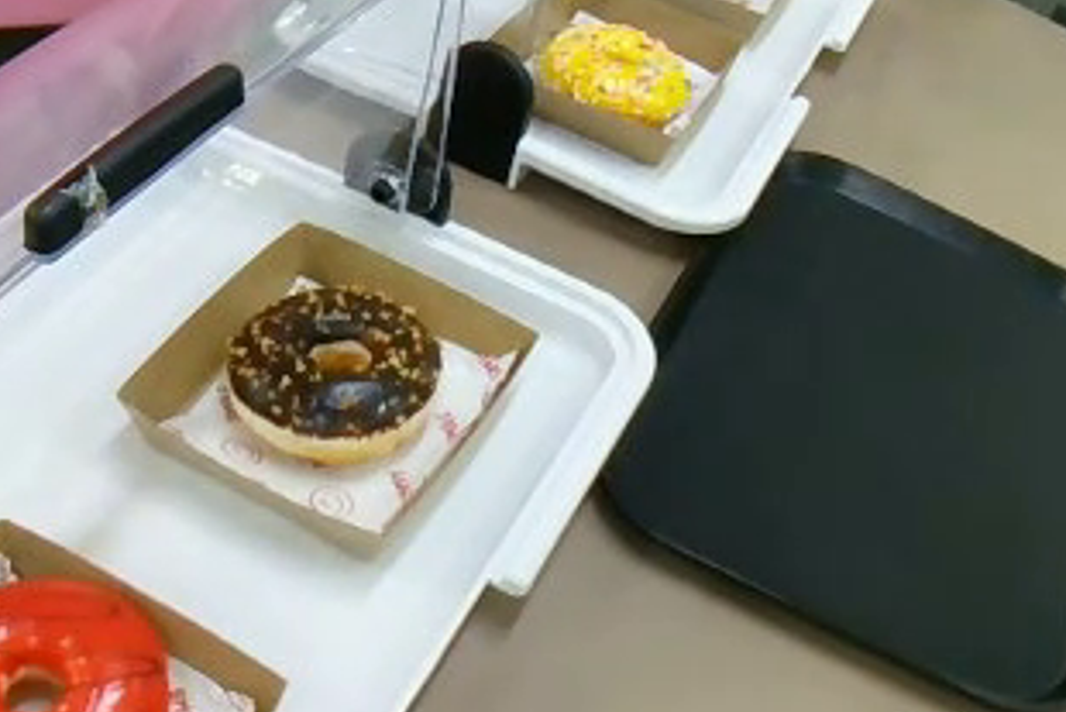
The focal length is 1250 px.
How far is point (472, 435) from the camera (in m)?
0.54
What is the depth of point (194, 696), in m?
0.44
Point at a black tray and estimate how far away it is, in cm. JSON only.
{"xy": [885, 417], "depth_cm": 62.4}
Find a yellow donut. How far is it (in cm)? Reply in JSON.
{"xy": [610, 70], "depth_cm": 73.4}
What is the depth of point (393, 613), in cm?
48.6
